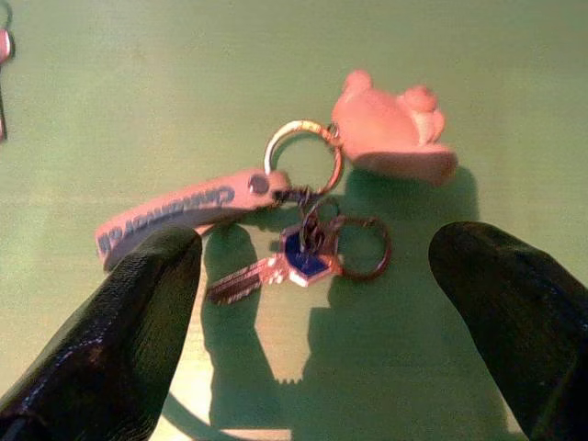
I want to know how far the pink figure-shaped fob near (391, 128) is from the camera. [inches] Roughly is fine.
4 in
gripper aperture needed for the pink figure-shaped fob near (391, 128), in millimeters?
33 mm
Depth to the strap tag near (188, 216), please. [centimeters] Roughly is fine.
11 cm
